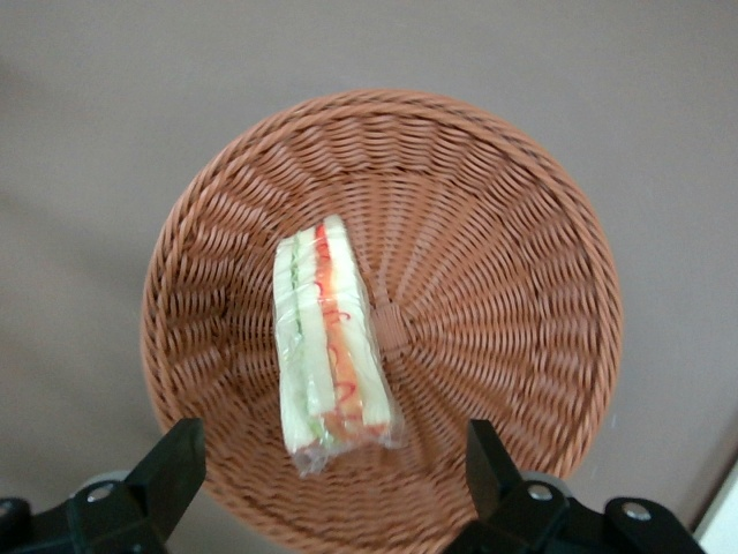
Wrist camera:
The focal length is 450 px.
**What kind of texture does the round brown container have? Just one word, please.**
Woven

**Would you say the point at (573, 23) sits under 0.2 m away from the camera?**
No.

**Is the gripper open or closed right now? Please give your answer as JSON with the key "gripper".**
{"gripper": "open"}

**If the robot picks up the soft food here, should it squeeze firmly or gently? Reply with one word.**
Gently

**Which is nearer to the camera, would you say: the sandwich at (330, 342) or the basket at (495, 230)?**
The sandwich.

